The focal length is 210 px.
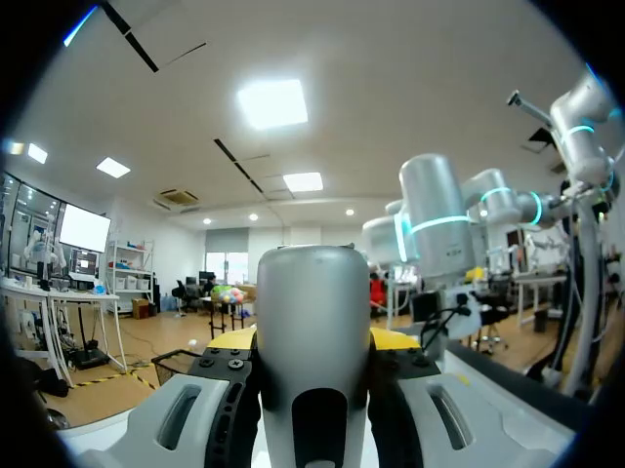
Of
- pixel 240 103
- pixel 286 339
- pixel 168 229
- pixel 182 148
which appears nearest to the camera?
pixel 286 339

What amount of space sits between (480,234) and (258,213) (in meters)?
5.374

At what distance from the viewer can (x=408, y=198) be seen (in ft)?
0.977

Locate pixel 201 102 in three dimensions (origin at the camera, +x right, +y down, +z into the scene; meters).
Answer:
(-1.161, -1.392, 1.486)

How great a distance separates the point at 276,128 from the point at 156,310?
437.5 centimetres

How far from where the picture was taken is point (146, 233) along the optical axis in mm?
3641

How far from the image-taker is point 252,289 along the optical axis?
2683 mm

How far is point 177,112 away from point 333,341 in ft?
8.205

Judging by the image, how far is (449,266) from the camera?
238mm

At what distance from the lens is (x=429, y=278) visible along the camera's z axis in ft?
0.866

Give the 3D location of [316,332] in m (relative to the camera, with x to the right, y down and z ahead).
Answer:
(0.000, 0.034, 0.072)

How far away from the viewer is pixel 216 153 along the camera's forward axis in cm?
239.1

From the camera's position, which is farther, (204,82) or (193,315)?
(193,315)

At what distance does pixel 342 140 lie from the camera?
239.1 cm

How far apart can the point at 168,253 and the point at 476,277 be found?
7.370 meters

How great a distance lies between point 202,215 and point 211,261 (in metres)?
1.423

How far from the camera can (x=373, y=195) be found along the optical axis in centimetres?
402.1

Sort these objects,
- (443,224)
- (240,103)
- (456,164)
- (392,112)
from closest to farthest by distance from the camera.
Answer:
(443,224) < (240,103) < (392,112) < (456,164)

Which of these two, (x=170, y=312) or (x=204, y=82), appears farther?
(x=170, y=312)

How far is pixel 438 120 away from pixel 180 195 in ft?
14.767

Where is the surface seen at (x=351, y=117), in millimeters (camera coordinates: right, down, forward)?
(370, -1365, 1966)

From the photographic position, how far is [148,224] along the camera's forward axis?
145.88 inches

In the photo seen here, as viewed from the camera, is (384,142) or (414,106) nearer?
(414,106)
